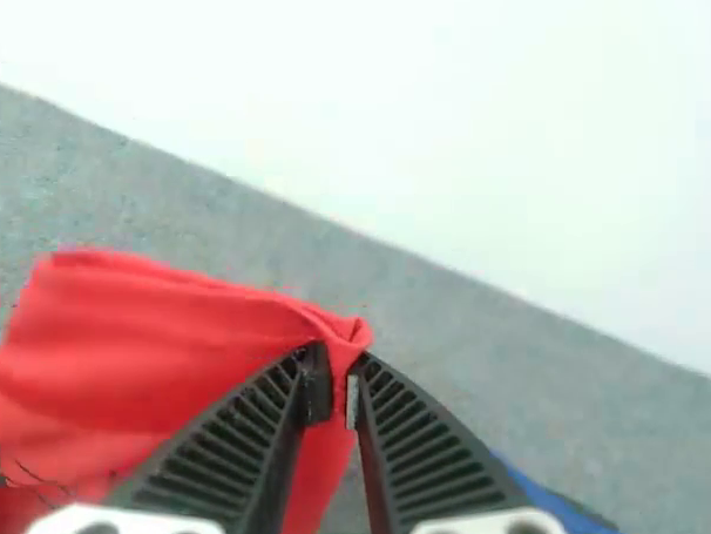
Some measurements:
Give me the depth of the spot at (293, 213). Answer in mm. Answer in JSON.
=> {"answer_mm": 569}
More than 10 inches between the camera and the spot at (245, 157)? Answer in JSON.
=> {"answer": true}
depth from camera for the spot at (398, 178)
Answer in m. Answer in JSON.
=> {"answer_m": 0.527}
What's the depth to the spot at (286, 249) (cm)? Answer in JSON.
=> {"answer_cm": 53.6}
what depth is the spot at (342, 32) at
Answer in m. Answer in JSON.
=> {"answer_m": 0.438}
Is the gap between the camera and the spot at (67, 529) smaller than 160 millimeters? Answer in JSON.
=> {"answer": true}
